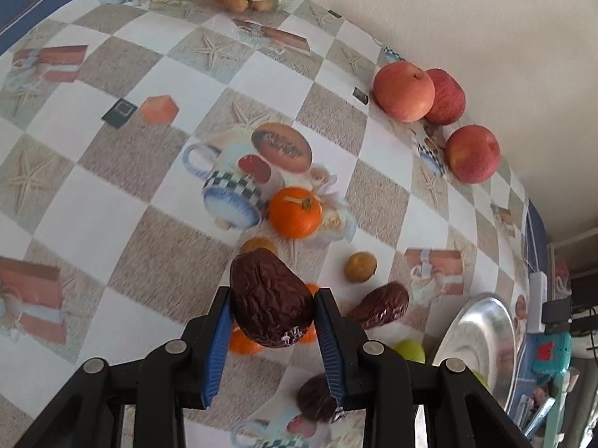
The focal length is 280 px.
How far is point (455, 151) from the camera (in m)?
0.286
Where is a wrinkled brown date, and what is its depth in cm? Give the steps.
Pixel: (272, 304)
Opposite edges: (239, 326), (293, 273)
Size in pixels = √((293 − 239)² + (326 − 273)²) = 76 px
Actual size ≈ 3.2 cm
Depth = focal length × actual size ÷ size in pixels = 280 × 3.2 ÷ 76 = 11.8 cm
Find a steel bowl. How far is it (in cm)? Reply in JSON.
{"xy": [479, 337], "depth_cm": 25.3}
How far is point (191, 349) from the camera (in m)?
0.076
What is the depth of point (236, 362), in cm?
16.6
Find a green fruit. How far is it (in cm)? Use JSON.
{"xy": [408, 349], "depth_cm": 18.2}
